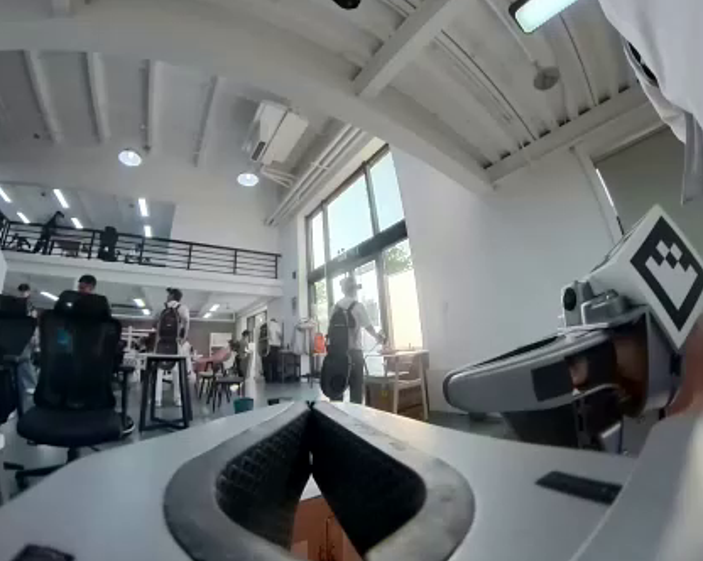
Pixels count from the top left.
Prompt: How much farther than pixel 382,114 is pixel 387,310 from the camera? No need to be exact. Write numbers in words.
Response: Two hundred seventy-nine centimetres

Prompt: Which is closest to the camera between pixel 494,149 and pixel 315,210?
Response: Pixel 494,149

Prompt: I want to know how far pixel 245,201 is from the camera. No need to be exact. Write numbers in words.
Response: Seven hundred twenty-seven centimetres

